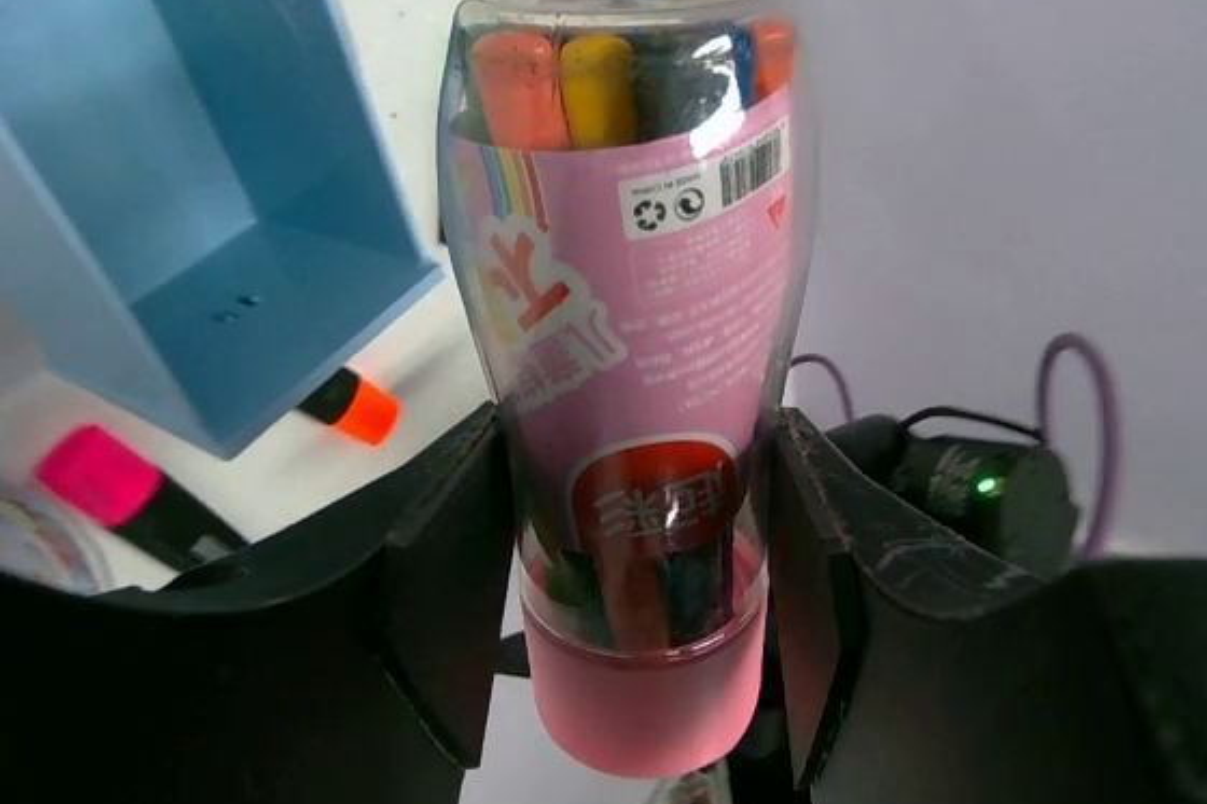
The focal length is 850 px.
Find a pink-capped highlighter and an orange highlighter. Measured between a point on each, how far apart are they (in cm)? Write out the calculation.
Pink-capped highlighter: pixel (93, 470), depth ≈ 29.7 cm
Orange highlighter: pixel (514, 65), depth ≈ 9.3 cm
Gap across the image ≈ 20.5 cm
Depth gap = 29.7 − 9.3 = 20.4 cm
Total distance = √(gap across the image² + depth gap²) = √(20.5² + 20.4²) = 28.9 cm
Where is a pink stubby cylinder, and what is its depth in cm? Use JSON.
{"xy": [630, 136], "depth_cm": 9.2}
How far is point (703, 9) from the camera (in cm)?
10.2
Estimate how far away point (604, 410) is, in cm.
11.0
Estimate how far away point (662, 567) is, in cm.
12.4
